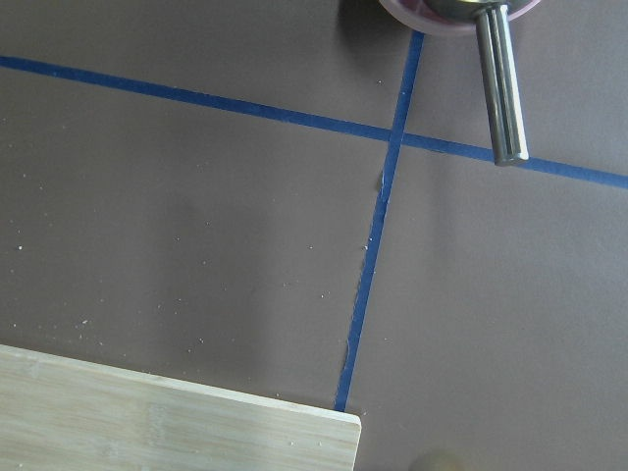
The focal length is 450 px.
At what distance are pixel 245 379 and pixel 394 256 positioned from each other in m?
0.167

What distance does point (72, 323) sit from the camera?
0.393m

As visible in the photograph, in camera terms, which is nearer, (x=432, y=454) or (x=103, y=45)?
(x=103, y=45)

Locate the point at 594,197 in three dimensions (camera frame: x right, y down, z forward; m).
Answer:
(0.234, -0.030, 0.379)

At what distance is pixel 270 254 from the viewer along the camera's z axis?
0.386 metres

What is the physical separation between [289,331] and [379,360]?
0.081 meters

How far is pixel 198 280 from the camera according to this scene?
38.9cm

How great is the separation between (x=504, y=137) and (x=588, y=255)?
183 millimetres

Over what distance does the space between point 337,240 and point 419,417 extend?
0.171m

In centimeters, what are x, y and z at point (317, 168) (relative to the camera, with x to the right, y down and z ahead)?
(0.2, -5.5, 38.0)

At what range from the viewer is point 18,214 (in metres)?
0.386

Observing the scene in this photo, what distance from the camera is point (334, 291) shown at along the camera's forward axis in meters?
0.388

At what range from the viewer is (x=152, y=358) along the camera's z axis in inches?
15.52

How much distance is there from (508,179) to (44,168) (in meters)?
0.390

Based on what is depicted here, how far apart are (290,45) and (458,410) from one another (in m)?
0.342

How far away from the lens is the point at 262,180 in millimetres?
381

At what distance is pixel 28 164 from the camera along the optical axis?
0.382 metres

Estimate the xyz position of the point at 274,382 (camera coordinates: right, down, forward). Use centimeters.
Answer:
(-3.6, 12.9, 39.4)

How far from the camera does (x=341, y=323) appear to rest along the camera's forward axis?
39.0 centimetres
